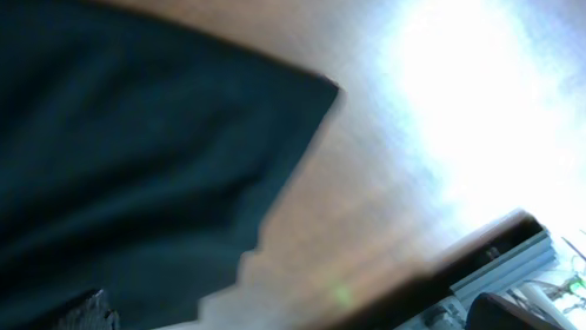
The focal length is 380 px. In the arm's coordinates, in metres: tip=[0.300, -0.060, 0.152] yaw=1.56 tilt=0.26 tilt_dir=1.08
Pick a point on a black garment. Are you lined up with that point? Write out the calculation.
Black garment: pixel (115, 132)
Going straight down, the gripper lands at: (228, 91)
Offset right in the picture ~ -0.069 m
Offset up in the picture ~ -0.020 m
Picture right, in the arm's axes = (cos(yaw), sin(yaw)) = (cos(1.56), sin(1.56)) = (0.011, 1.000)
Picture up, in the arm's axes = (-sin(yaw), cos(yaw)) = (-1.000, 0.011)
Move = offset right * picture right + offset up * picture up = -0.069 * (0.011, 1.000) + (-0.020) * (-1.000, 0.011) = (0.019, -0.069) m
Target = tip + move = (0.300, -0.060) + (0.019, -0.069) = (0.319, -0.129) m
Distance to move = sqrt(0.019**2 + (-0.069)**2) = 0.072 m
Lined up (within 0.02 m)? 0.072 >= 0.02, so no
